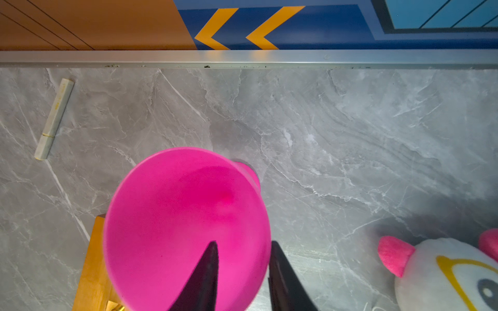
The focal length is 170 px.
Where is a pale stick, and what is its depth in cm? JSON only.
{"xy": [54, 118], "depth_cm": 28.6}
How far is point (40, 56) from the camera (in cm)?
32.0
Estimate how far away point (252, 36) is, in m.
0.267
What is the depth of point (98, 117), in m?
0.286
